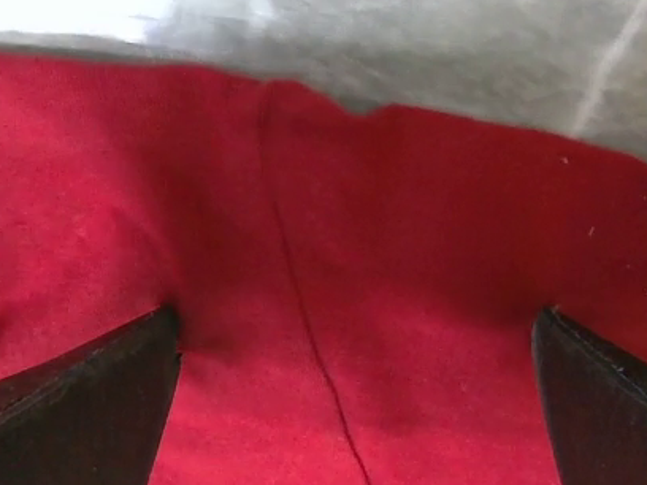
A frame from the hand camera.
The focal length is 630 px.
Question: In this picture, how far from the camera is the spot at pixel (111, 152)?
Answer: 4.8 inches

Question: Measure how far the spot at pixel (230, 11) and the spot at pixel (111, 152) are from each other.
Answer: 1.4 inches

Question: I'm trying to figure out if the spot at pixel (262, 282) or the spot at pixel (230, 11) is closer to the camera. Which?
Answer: the spot at pixel (230, 11)

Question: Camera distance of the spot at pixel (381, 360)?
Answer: 6.0 inches

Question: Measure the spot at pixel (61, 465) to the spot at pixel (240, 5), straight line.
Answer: 3.2 inches

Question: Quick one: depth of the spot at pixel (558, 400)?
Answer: 5.0 inches

